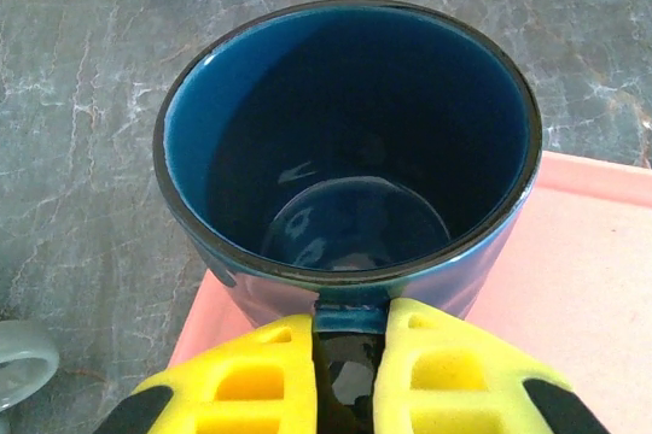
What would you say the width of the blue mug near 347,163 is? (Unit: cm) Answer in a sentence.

I'd say 8.2 cm.

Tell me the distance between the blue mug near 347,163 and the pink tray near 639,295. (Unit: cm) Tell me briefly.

Roughly 12.3 cm in a straight line.

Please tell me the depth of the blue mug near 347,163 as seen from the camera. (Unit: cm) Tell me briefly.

17.5 cm from the camera.

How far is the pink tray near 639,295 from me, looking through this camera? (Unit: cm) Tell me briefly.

18.0 cm from the camera.

